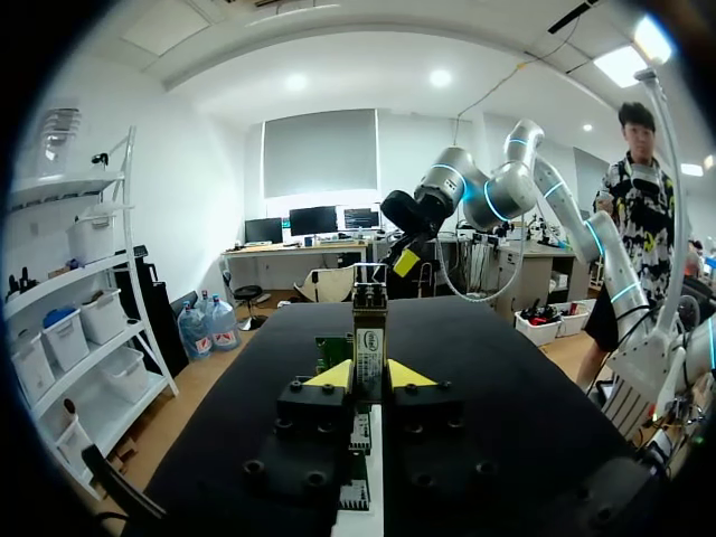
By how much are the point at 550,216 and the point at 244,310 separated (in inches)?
168.61

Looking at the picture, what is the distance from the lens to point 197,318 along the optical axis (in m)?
1.522

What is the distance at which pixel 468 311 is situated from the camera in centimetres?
65.0

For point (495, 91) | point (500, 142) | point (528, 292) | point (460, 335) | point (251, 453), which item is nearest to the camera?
point (251, 453)

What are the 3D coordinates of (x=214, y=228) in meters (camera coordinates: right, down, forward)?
(-1.841, -0.530, 2.334)

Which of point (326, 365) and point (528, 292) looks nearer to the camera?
point (326, 365)

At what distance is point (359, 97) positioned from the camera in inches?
98.45

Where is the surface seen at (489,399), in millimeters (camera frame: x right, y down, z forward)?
(196, 206, 306)

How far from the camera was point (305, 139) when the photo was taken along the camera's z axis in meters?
2.812

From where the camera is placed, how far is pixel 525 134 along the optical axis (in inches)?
18.01

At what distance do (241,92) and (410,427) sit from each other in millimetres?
3429

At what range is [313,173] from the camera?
2.937m

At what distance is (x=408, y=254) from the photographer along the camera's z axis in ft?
1.156

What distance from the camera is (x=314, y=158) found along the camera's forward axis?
2.882 meters

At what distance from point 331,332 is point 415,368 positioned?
24.5 centimetres

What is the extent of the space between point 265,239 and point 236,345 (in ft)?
5.569

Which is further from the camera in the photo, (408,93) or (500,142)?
(500,142)
